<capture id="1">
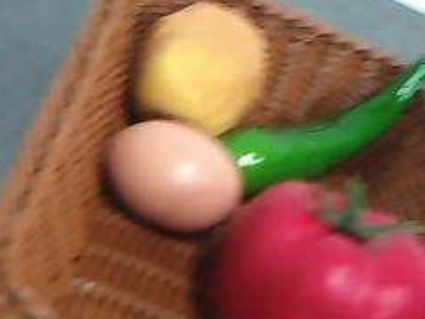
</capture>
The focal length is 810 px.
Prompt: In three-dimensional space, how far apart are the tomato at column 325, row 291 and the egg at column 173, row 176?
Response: 8.8 cm.

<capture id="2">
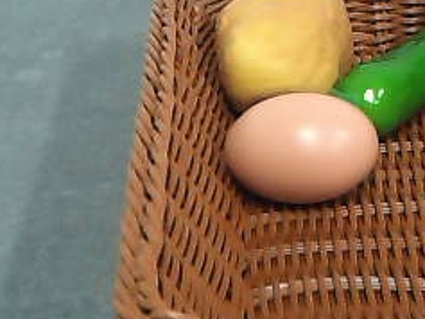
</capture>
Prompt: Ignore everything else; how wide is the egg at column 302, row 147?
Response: 5.9 cm.

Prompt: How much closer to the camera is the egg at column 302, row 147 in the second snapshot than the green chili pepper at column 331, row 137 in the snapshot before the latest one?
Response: 11.1 cm.

